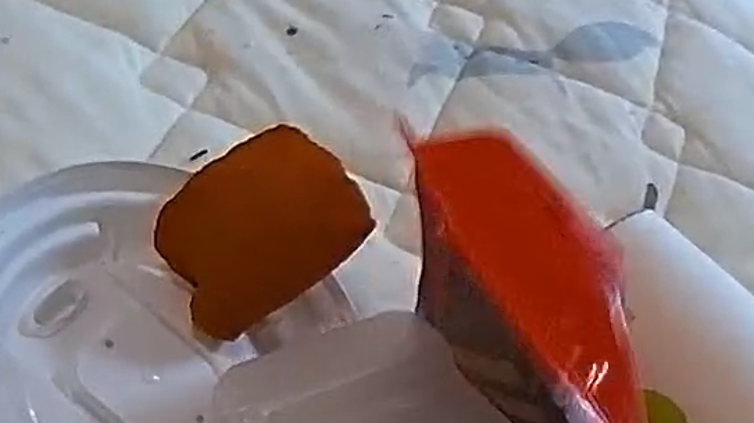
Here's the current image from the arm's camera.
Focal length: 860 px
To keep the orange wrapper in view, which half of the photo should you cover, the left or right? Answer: left
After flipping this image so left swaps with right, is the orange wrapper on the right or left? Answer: left
